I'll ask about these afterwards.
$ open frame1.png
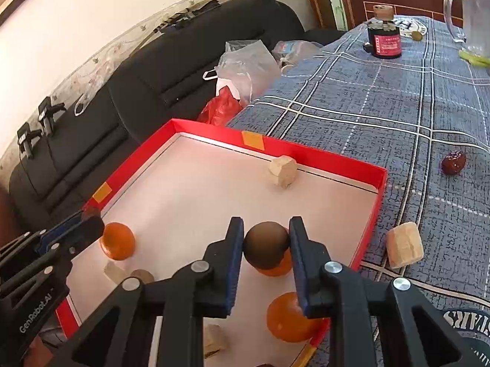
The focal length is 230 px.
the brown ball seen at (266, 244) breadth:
2.2 centimeters.
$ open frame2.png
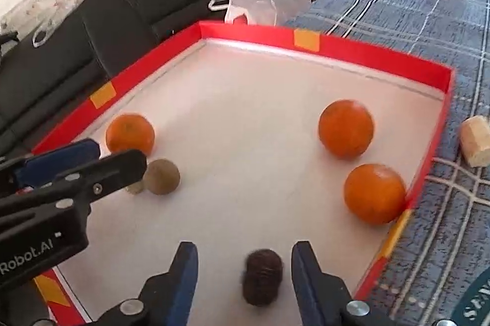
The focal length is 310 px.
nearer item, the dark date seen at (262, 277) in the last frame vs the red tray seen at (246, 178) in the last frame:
The dark date.
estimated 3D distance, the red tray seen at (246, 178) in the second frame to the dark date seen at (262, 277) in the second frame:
6.8 centimeters.
